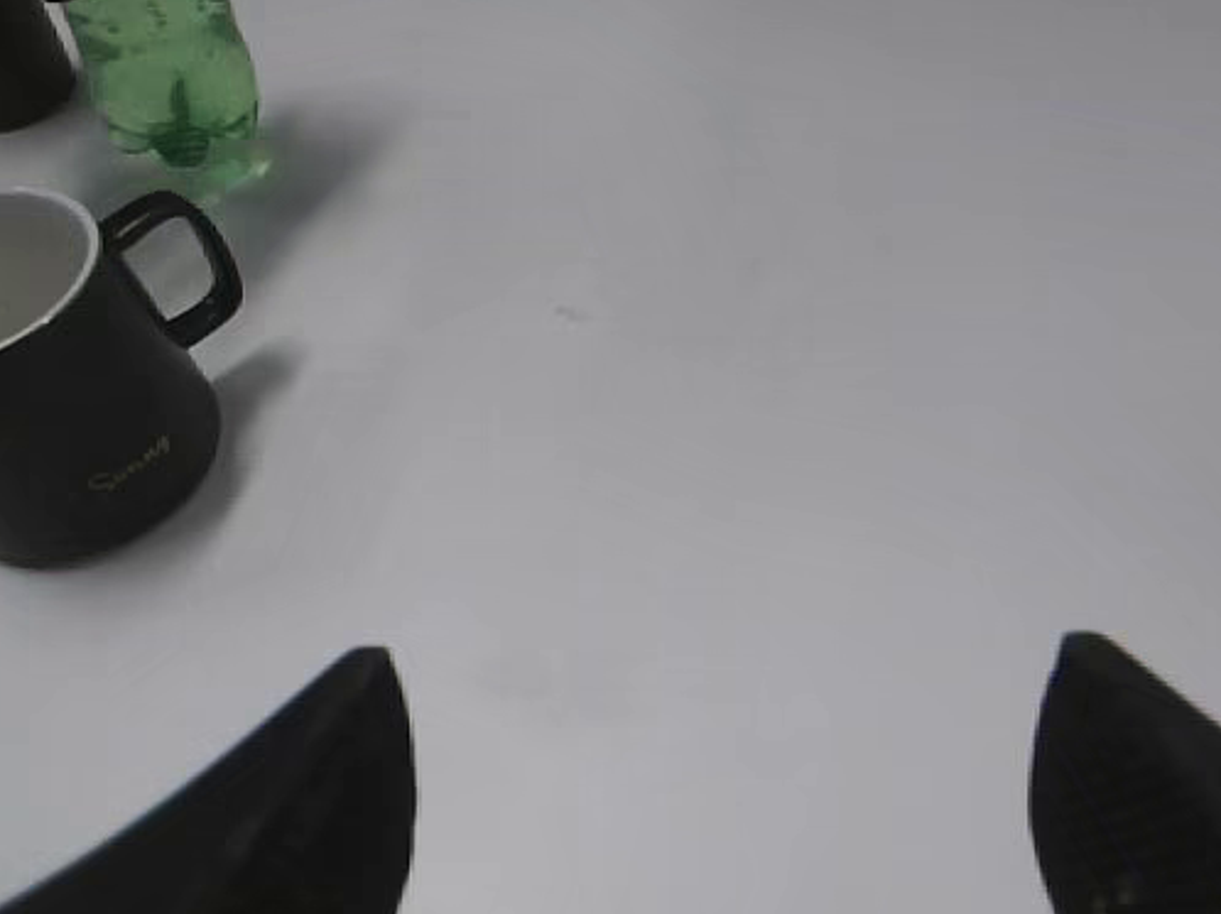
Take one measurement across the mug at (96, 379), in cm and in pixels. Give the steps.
Actual span ≈ 10.6 cm
Edge pixels: (96, 221), (96, 552)
Span in the image = 552 − 221 = 331 px
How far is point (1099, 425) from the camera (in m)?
0.419
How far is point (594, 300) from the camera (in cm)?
46.5
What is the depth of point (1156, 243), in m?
0.477
